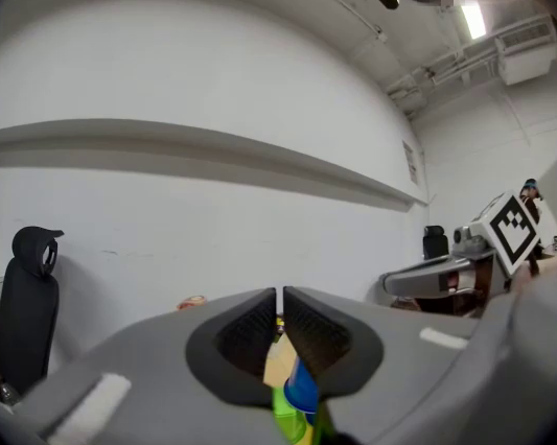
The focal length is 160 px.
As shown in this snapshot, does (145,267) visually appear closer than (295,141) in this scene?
Yes

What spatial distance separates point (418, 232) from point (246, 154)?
2265 millimetres

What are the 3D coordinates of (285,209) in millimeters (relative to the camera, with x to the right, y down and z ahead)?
(39, -70, 835)

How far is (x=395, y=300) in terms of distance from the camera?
4.516 feet

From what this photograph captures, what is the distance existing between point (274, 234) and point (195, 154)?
1.786ft

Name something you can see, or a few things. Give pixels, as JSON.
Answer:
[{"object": "blue cup", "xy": [302, 391]}]

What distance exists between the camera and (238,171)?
2.378 ft

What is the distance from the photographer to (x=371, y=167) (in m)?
1.021

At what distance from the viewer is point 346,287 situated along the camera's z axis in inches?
40.27

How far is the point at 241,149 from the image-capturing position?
682 mm

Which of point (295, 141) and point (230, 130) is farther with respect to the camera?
point (295, 141)

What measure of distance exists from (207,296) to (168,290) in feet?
0.549

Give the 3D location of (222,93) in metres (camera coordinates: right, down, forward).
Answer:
(-0.244, -0.563, 0.537)

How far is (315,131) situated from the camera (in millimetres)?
773

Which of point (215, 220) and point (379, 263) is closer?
point (215, 220)

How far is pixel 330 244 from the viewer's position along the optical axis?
3.185ft

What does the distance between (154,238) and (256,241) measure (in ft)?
1.489

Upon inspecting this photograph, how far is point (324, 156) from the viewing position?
78.3cm
